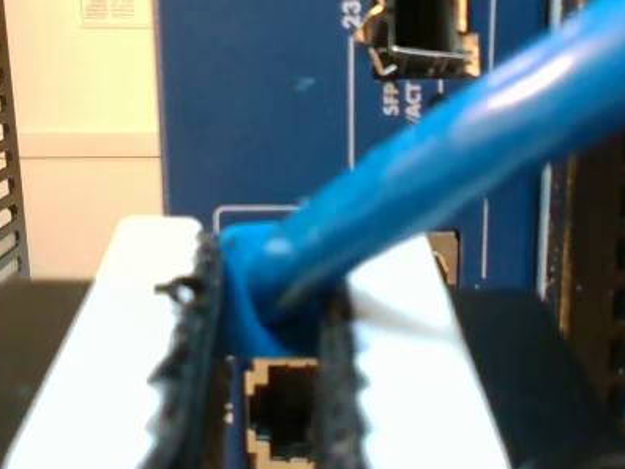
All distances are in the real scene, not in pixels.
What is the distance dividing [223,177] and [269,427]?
0.109ft

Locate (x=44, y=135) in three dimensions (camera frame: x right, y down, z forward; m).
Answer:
(-0.750, -0.279, 2.695)

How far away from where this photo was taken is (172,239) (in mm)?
104

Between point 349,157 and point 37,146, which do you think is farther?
point 37,146

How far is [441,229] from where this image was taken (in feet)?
0.388

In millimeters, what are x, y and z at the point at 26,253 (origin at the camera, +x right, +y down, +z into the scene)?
(-162, 11, 544)

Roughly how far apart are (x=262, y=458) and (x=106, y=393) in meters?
0.052

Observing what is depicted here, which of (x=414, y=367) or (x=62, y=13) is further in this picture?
(x=62, y=13)

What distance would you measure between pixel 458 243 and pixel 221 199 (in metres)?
0.030

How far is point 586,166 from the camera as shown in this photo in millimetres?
104

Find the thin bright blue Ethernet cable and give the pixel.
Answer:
(524, 95)

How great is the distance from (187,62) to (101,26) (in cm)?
262.0

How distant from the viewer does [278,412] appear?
123 millimetres

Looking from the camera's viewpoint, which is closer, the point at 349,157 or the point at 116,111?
the point at 349,157

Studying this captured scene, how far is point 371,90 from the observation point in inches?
4.41

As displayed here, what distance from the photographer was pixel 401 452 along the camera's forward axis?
6.9 centimetres

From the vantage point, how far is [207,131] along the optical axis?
11.4 centimetres

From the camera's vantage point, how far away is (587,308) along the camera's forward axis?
10.7cm
